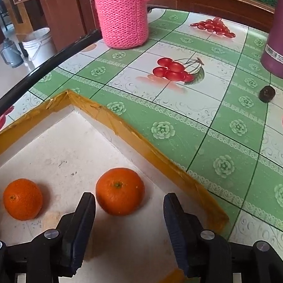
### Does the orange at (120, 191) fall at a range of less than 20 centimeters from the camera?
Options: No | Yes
Yes

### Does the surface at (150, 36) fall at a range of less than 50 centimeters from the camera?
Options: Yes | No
Yes

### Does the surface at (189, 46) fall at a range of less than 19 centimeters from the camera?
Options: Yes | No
No

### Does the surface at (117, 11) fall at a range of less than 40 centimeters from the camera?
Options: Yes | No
Yes

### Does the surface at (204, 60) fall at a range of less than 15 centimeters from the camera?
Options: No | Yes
No

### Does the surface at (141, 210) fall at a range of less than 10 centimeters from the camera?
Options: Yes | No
No

